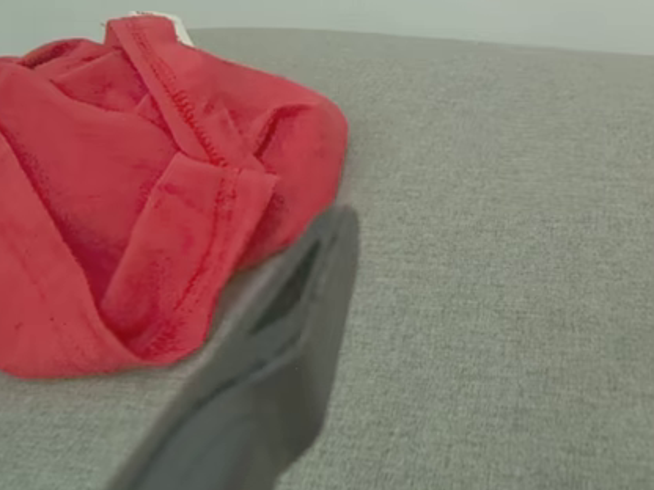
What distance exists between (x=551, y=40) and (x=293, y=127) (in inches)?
14.92

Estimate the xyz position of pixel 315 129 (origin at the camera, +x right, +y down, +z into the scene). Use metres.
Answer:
(-0.003, -0.047, 0.320)

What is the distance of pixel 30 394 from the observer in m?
0.26

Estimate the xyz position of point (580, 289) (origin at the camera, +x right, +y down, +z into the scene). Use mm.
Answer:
(88, 16, 255)

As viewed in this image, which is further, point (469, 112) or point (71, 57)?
point (469, 112)

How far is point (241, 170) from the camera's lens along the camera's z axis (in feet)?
0.90

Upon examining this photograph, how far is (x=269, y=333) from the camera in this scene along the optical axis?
88 millimetres

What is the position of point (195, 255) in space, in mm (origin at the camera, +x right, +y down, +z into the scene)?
(-41, 3, 270)

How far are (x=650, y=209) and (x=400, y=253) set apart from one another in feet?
0.33

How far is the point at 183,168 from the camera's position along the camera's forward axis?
0.906ft

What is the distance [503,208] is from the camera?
298 millimetres

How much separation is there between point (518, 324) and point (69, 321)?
140 millimetres

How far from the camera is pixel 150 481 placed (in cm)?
7.3

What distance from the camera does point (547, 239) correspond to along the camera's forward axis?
0.911 ft

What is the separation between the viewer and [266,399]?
8.3 cm

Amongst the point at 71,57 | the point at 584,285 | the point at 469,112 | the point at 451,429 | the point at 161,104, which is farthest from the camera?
the point at 469,112

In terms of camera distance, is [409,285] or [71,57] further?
[71,57]

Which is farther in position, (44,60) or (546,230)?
(44,60)

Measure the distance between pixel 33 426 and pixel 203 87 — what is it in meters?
0.13

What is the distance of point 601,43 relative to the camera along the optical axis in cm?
59.9

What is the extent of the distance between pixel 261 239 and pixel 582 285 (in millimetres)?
115

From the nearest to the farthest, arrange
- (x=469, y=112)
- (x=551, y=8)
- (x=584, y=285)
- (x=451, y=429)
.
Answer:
(x=451, y=429) → (x=584, y=285) → (x=469, y=112) → (x=551, y=8)
